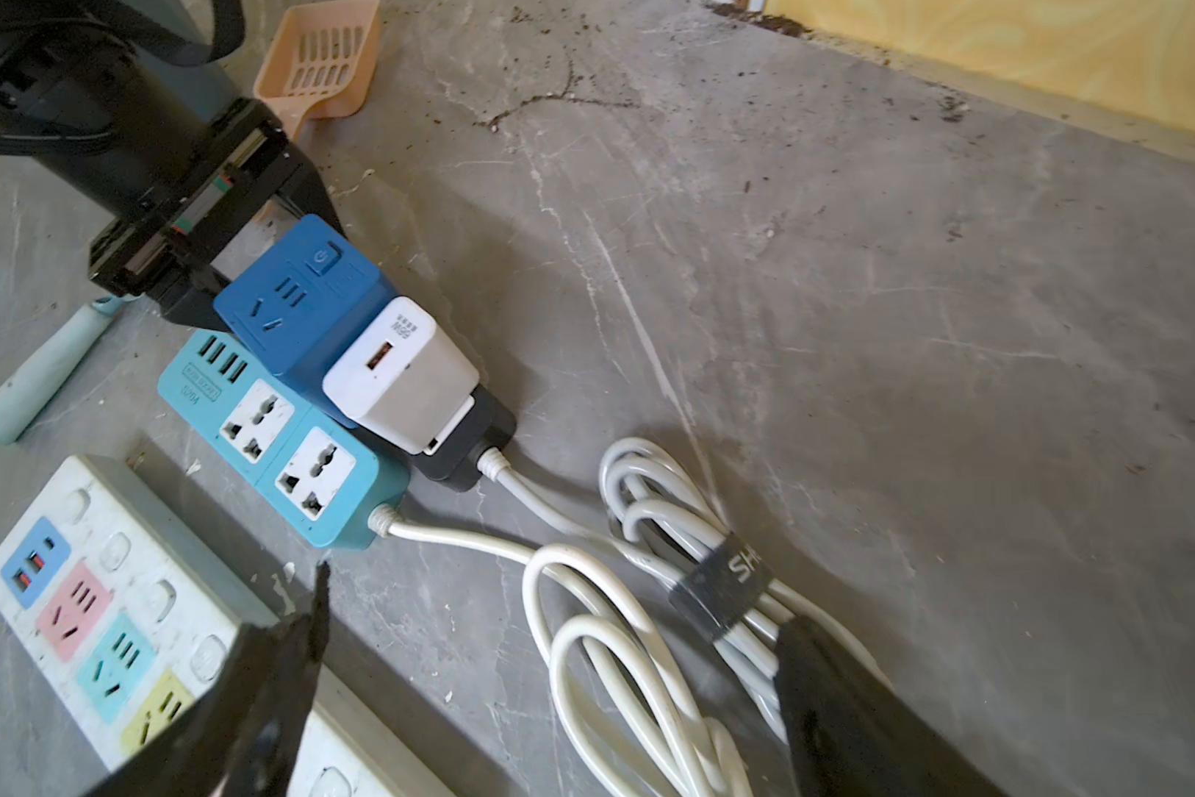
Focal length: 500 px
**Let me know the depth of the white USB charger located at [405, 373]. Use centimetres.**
Roughly 19.6 cm

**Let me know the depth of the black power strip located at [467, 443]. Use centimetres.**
Roughly 23.3 cm

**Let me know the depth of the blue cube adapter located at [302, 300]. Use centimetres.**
Roughly 20.3 cm

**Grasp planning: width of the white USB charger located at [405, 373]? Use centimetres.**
Roughly 5.8 cm

